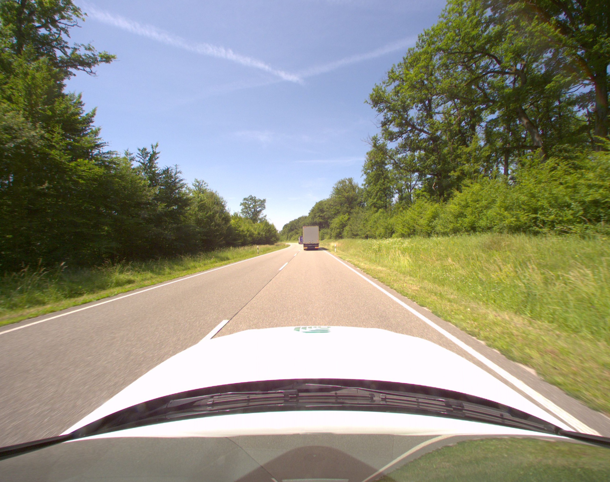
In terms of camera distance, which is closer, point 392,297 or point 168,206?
point 392,297

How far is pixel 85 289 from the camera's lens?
8037mm

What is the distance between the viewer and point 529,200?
32.0 feet

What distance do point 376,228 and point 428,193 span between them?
825 cm

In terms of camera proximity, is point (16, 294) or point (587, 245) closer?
point (16, 294)

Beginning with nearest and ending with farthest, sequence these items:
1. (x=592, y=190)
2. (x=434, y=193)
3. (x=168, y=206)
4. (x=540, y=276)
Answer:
1. (x=540, y=276)
2. (x=592, y=190)
3. (x=168, y=206)
4. (x=434, y=193)

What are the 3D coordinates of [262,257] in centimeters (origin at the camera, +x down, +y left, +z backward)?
(173, 466, -2259)

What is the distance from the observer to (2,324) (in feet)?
14.6

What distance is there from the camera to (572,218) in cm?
809

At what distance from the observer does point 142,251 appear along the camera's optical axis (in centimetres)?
1758

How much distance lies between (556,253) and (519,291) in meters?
3.53

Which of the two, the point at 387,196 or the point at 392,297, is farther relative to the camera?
the point at 387,196

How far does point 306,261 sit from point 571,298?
13.7 meters

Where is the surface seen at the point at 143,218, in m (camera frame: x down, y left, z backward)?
(-1.53, 12.28, -16.91)

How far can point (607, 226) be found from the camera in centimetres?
679

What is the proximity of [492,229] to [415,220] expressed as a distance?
9.54 m

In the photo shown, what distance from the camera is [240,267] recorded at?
1405 centimetres

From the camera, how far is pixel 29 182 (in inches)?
445

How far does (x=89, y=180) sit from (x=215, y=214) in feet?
59.1

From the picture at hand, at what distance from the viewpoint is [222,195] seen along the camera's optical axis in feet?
104

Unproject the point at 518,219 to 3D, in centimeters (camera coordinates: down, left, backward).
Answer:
(-87, -916, -997)

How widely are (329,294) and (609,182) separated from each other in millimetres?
9427

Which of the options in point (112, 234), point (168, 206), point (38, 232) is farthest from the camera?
point (168, 206)
